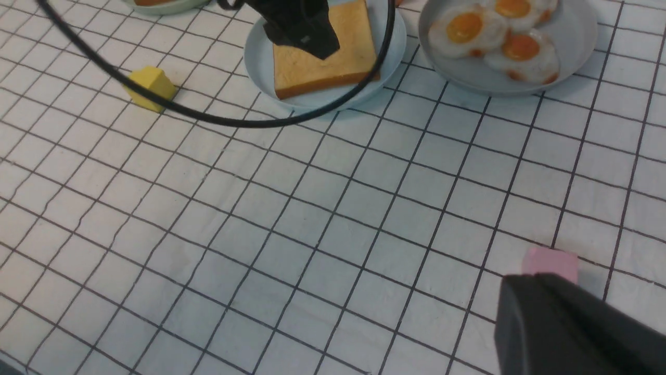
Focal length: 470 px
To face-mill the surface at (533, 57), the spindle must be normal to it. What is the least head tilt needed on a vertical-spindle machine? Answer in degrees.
8
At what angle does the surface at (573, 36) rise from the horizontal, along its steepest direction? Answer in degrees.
17
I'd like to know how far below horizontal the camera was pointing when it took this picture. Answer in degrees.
59
